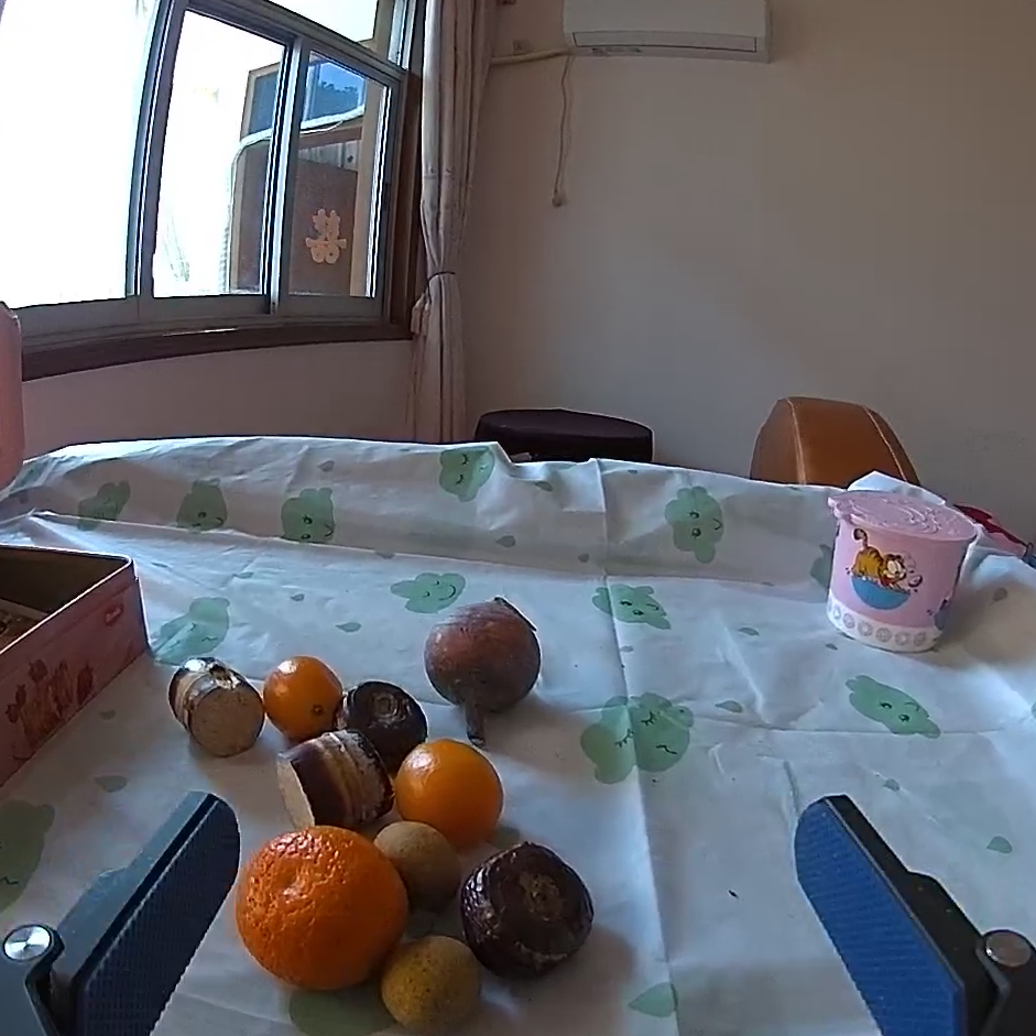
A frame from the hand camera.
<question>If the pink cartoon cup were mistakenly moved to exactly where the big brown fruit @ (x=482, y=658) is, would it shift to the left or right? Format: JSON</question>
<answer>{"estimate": "left"}</answer>
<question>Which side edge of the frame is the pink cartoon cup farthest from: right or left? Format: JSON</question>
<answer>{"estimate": "left"}</answer>
